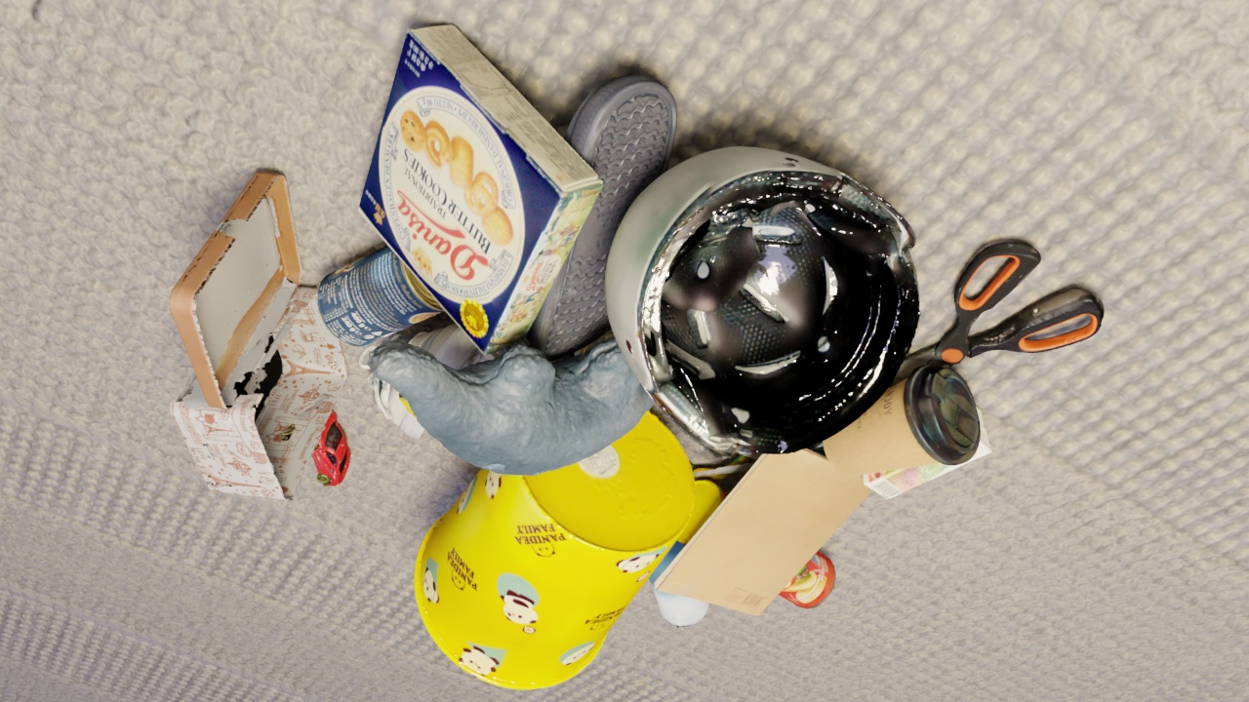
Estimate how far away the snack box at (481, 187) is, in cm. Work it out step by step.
Opposite edges: (420, 27), (493, 351)
True size across the line of sight ~ 25.4 cm
Size in the image = sqrt((493 - 420)**2 + (351 - 27)**2) = 332 px
Focal length ~ 900 px
Distance from the camera = focal length * true size / size in the image = 900 * 25.4 / 332 = 68.9 cm
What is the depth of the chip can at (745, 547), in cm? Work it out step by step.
Opposite edges: (827, 461), (709, 603)
True size across the line of sight ~ 20.6 cm
Size in the image = sqrt((827 - 709)**2 + (603 - 461)**2) = 185 px
Distance from the camera = focal length * true size / size in the image = 900 * 20.6 / 185 = 100.2 cm
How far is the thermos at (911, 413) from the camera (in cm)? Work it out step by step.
Opposite edges: (823, 442), (980, 424)
True size across the line of sight ~ 14.7 cm
Size in the image = sqrt((980 - 823)**2 + (442 - 424)**2) = 158 px
Distance from the camera = focal length * true size / size in the image = 900 * 14.7 / 158 = 83.7 cm
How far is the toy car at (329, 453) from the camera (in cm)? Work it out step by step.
Opposite edges: (334, 411), (329, 486)
True size across the line of sight ~ 8.4 cm
Size in the image = sqrt((334 - 329)**2 + (486 - 411)**2) = 75 px
Distance from the camera = focal length * true size / size in the image = 900 * 8.4 / 75 = 100.8 cm
